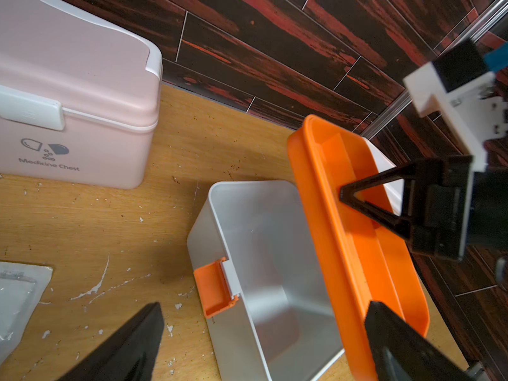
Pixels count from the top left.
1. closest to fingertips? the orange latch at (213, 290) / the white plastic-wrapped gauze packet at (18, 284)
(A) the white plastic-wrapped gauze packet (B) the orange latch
(B) the orange latch
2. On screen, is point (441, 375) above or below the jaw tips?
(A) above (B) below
(B) below
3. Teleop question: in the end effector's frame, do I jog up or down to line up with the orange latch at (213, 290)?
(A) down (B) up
(A) down
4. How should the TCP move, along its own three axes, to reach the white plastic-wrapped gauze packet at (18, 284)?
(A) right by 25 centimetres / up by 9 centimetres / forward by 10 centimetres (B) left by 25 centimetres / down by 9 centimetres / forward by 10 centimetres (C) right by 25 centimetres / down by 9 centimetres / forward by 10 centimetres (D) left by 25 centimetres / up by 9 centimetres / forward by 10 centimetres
(B) left by 25 centimetres / down by 9 centimetres / forward by 10 centimetres
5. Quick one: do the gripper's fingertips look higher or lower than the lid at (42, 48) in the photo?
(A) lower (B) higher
(A) lower
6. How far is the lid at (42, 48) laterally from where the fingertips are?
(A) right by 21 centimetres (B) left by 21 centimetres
(B) left by 21 centimetres
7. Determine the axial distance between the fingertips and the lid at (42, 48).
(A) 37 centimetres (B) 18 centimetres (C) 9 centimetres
(B) 18 centimetres
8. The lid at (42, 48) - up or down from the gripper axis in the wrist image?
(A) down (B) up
(B) up
